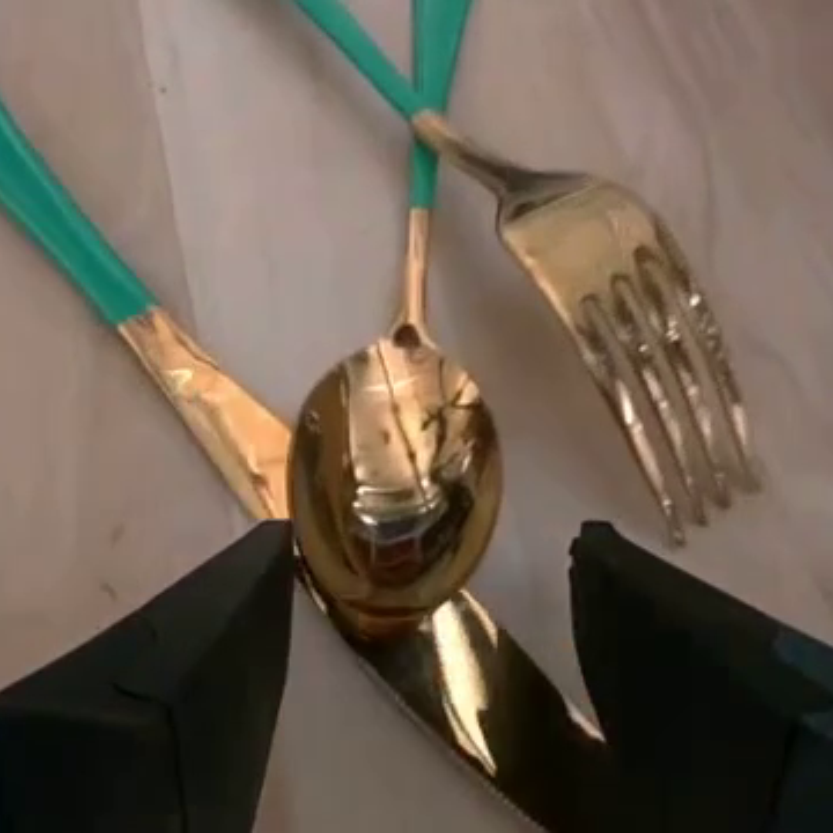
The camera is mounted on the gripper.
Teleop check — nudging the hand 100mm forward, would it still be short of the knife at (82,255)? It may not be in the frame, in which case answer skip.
no
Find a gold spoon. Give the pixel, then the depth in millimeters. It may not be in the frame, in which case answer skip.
(394,473), 107mm
